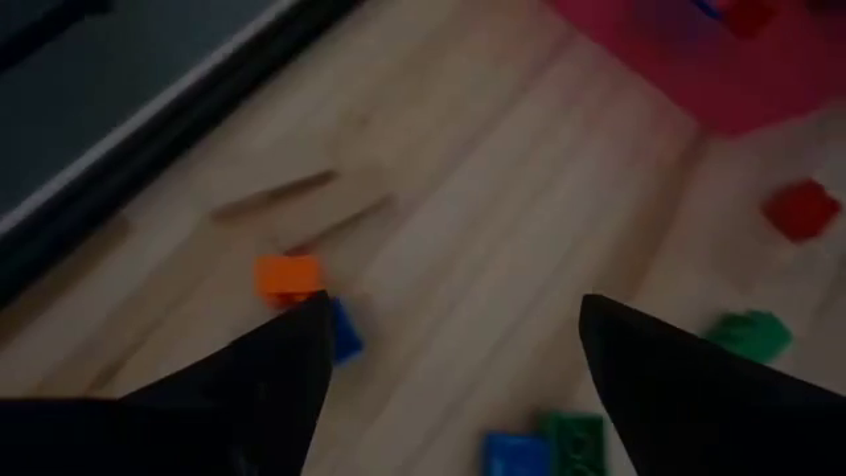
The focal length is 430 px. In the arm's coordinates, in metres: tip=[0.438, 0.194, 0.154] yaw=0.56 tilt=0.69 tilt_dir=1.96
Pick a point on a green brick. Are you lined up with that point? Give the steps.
Green brick: at (574, 430)
Spot straight below the gripper: (409, 357)
Offset right in the picture ≈ 0.087 m
Offset up in the picture ≈ -0.039 m
Picture right, in the arm's axes = (cos(yaw), sin(yaw)) = (cos(0.56), sin(0.56)) = (0.847, 0.531)
Picture up, in the arm's axes = (-sin(yaw), cos(yaw)) = (-0.531, 0.847)
Move = offset right × picture right + offset up × picture up = 0.087 × (0.847, 0.531) + (-0.039) × (-0.531, 0.847) = (0.094, 0.013) m
New position = tip + move = (0.438, 0.194) + (0.094, 0.013) = (0.532, 0.207) m
Length of the move = √(0.094² + 0.013²) = 0.095 m
Lined up (within 0.02 m)? 0.095 ≥ 0.02, so no
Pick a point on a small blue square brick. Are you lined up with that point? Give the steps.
Small blue square brick: at (518, 455)
Spot straight below the gripper: (409, 357)
Offset right in the picture ≈ 0.057 m
Offset up in the picture ≈ -0.051 m
Picture right, in the arm's axes = (cos(yaw), sin(yaw)) = (cos(0.56), sin(0.56)) = (0.847, 0.531)
Picture up, in the arm's axes = (-sin(yaw), cos(yaw)) = (-0.531, 0.847)
Move = offset right × picture right + offset up × picture up = 0.057 × (0.847, 0.531) + (-0.051) × (-0.531, 0.847) = (0.075, -0.013) m
New position = tip + move = (0.438, 0.194) + (0.075, -0.013) = (0.513, 0.181) m
Length of the move = √(0.075² + (-0.013)²) = 0.076 m
Lined up (within 0.02 m)? 0.076 ≥ 0.02, so no
